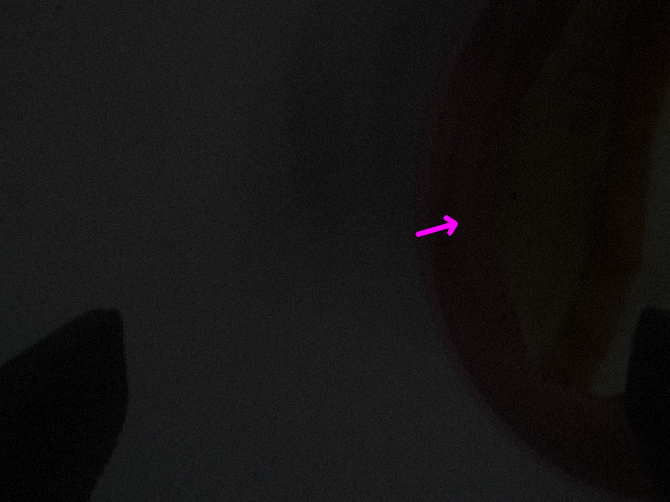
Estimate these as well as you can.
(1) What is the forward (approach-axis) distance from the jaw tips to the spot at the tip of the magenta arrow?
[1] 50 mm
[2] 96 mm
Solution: [2]
